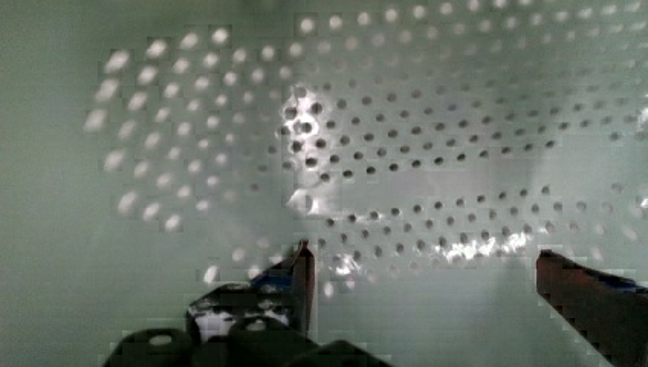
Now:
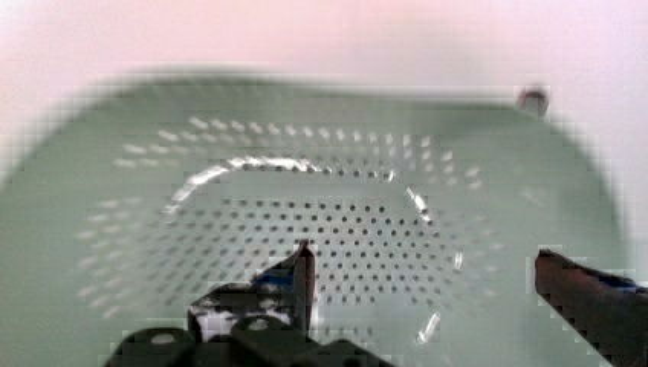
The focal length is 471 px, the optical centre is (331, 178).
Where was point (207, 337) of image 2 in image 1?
on the gripper
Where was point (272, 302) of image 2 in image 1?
on the gripper
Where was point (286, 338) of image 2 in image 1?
on the gripper
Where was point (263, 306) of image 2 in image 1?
on the gripper
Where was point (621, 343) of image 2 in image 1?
on the gripper
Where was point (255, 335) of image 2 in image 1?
on the gripper
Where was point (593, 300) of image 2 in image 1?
on the gripper
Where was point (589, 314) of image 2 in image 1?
on the gripper
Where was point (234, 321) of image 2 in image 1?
on the gripper
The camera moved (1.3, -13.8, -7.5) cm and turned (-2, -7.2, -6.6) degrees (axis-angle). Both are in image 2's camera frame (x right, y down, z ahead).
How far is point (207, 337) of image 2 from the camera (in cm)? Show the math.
Match in image 1: it moves with the camera, so can't triangulate
Depth by eye ≈ 10.5 cm
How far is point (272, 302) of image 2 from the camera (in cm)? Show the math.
Match in image 1: it moves with the camera, so can't triangulate
Depth by eye ≈ 11.6 cm
